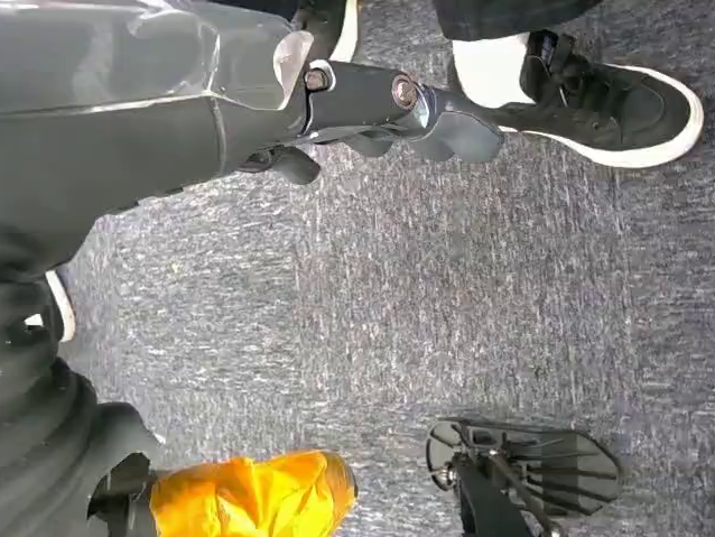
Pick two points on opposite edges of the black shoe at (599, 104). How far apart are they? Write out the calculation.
True size ≈ 18.7 cm
Edges: (520, 77), (697, 139)
Size in the image = √((697 − 520)² + (139 − 77)²) = 188 px
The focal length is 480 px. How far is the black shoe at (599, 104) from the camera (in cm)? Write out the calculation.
Distance from the camera = focal length × true size ÷ size in the image = 480 × 18.7 ÷ 188 = 47.7 cm
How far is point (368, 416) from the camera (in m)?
0.711
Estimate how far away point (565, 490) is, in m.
0.557
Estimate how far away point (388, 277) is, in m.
0.694
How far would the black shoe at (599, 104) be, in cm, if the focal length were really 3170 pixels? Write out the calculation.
Distance from the camera = focal length × true size ÷ size in the image = 3170 × 18.7 ÷ 188 = 315.3 cm
